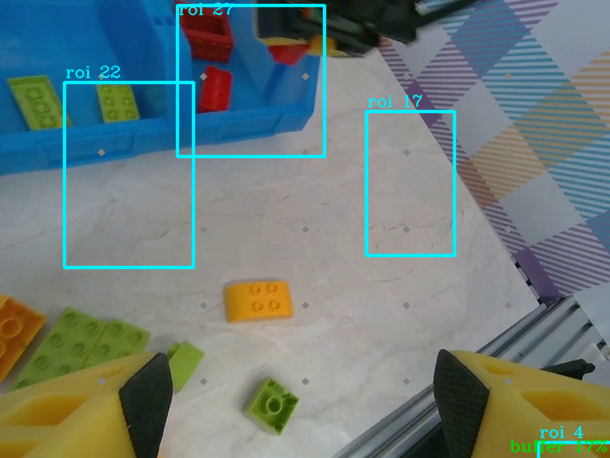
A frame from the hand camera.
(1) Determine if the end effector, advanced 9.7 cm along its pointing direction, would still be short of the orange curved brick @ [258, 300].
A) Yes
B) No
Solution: A
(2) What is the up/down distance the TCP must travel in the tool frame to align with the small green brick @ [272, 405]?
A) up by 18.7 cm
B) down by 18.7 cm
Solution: B
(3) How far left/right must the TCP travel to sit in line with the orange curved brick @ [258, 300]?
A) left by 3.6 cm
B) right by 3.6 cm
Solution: A
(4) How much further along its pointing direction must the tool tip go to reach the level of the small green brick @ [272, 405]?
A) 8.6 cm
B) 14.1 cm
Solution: B
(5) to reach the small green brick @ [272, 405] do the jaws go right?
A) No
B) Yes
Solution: A
